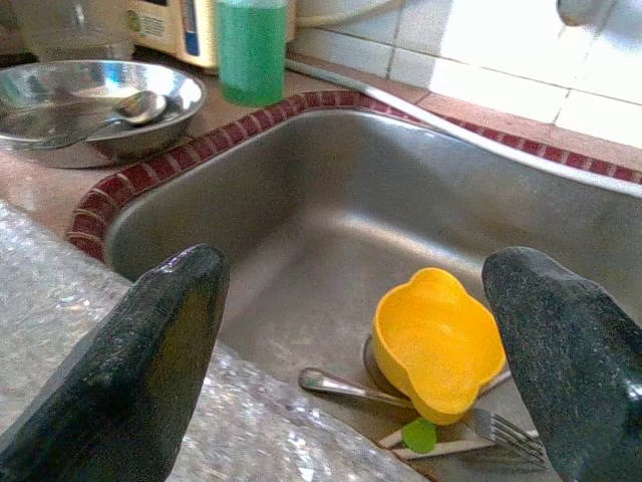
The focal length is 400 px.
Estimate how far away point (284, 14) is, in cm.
33.8
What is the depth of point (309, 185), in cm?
44.7
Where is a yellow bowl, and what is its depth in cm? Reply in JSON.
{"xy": [437, 340], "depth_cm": 34.3}
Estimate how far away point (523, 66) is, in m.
0.402
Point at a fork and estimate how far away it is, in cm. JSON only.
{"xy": [482, 432], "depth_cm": 30.5}
